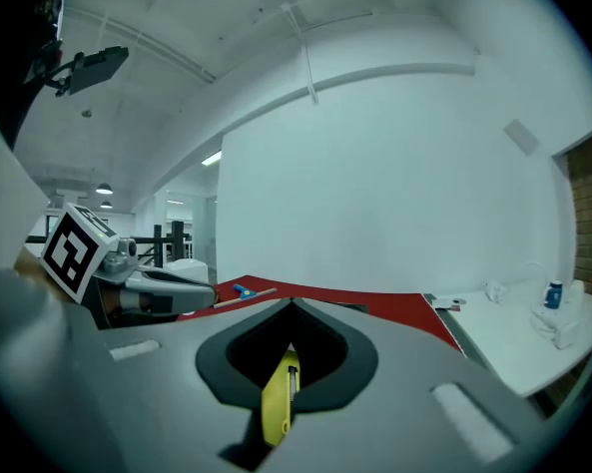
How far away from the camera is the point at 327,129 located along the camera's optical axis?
84.3cm

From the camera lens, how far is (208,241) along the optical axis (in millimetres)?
4258

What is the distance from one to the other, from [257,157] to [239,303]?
42.14 inches

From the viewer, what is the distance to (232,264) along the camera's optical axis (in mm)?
1246

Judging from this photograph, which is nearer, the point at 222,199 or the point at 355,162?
the point at 355,162

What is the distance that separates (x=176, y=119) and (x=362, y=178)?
4026mm

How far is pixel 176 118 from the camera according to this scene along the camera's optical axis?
2.266 m

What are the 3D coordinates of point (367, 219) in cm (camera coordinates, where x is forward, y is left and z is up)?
(75.1, -38.1, 9.1)

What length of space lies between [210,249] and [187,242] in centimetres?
93.7

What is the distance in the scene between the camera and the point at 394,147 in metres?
0.666

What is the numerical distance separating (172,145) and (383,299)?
381.6 centimetres

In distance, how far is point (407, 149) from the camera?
63.4 cm

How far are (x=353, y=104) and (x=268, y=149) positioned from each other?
2.303ft

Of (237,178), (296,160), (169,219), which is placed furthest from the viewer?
(169,219)

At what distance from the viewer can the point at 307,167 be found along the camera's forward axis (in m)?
0.912

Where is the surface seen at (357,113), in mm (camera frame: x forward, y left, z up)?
(748, -392, 778)

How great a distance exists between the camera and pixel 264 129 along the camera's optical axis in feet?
3.601

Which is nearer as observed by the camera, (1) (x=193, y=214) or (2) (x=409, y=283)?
(2) (x=409, y=283)

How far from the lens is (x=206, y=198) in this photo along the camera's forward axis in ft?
14.052

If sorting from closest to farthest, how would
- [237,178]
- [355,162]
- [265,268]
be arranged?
[355,162] < [265,268] < [237,178]

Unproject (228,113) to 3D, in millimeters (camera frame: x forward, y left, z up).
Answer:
(1296, 757, 1354)

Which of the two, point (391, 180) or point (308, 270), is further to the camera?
point (308, 270)

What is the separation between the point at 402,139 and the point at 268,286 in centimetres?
116.6
